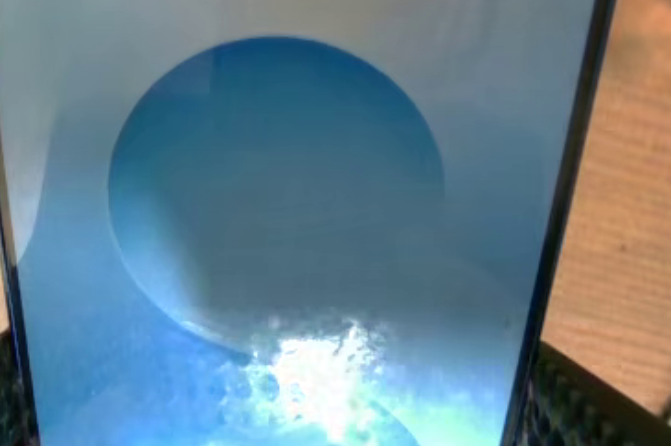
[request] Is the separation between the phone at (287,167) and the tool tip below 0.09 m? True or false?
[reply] true
